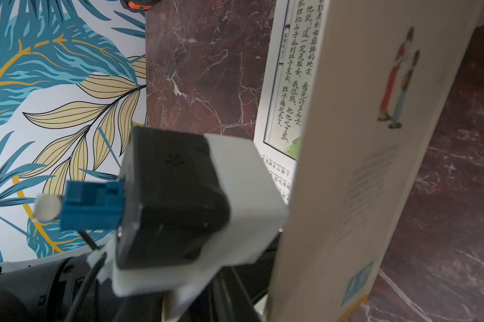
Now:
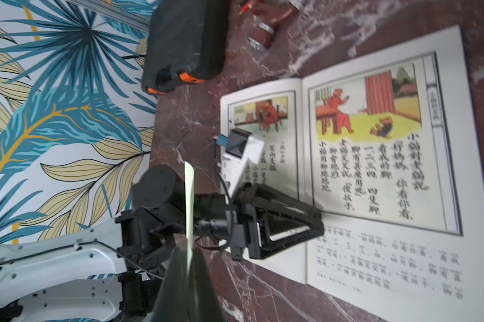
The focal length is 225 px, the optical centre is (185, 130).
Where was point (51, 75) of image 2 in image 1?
[4, 1]
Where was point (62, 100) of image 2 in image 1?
[28, 34]
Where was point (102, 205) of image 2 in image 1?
[103, 149]
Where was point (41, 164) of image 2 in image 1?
[24, 113]
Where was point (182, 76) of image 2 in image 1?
out of view
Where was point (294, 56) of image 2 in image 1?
out of view
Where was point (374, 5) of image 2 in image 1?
out of view
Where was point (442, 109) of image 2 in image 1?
out of view
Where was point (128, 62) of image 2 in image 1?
out of view
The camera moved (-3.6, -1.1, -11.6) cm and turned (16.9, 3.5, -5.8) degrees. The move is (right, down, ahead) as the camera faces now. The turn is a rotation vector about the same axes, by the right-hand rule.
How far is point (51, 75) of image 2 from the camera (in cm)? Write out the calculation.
In image 1: (4, 1)
Lens distortion: small, but non-square pixels can throw off triangulation
Depth ≈ 72.6 cm
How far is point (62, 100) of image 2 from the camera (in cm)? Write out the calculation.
In image 1: (28, 34)
Lens distortion: small, but non-square pixels can throw off triangulation
Depth ≈ 73.9 cm
